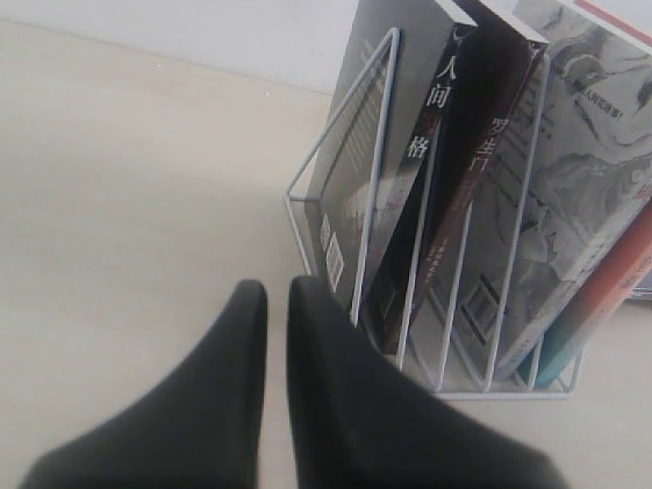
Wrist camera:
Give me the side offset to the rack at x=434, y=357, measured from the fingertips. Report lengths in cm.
Right by 10.1 cm
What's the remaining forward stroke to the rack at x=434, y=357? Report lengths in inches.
8.5 in
